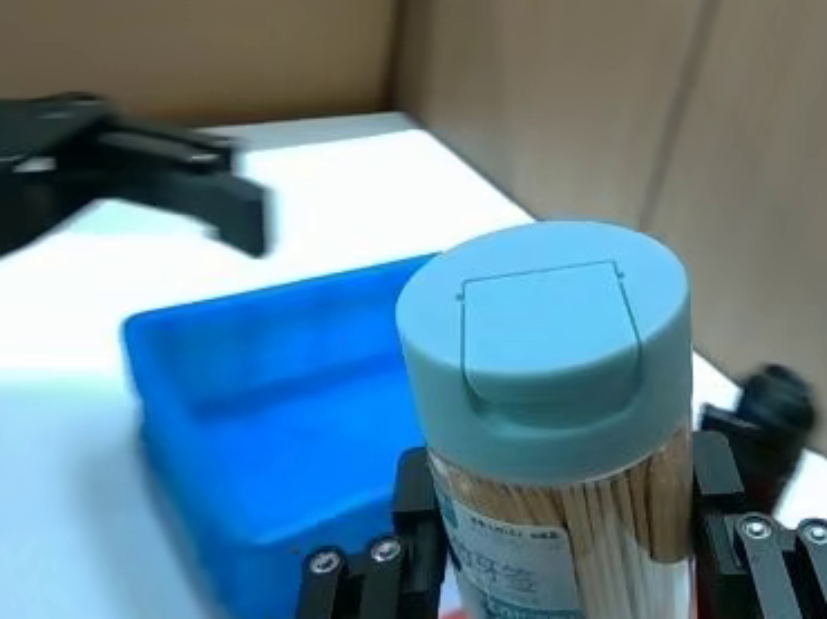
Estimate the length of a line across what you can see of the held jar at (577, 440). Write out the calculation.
Real size ≈ 4.0 cm
Edges: (430, 449), (688, 434)
Size in pixels = √((688 − 430)² + (449 − 434)²) = 258 px
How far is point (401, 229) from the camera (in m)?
0.759
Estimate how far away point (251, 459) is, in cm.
50.0
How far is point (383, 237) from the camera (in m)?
0.742
